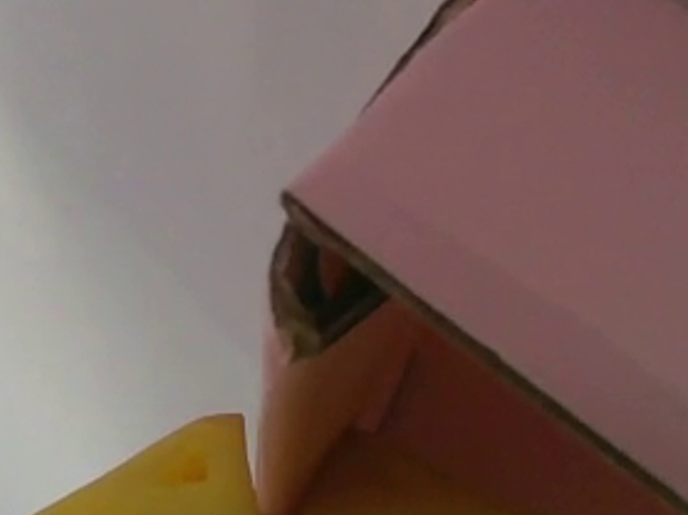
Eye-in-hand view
<question>In this picture, how far from the camera is the point at (587, 73)? A rough figure will do.</question>
<answer>0.07 metres</answer>
<question>The point at (110, 268) closer than the point at (493, 120)? Write 1 for yes and 0 for no.</question>
<answer>0</answer>
<question>please estimate depth for the point at (397, 503)
A rough figure will do.</question>
<answer>0.08 metres</answer>
<question>Can you tell how far the point at (337, 191) is from the camera? A rough figure will do.</question>
<answer>0.06 metres</answer>
<question>In this picture, how far from the camera is the point at (290, 493)? A rough figure will do.</question>
<answer>0.08 metres</answer>
<question>Looking at this photo, what's the depth of the point at (439, 476)? A rough figure will do.</question>
<answer>0.08 metres</answer>
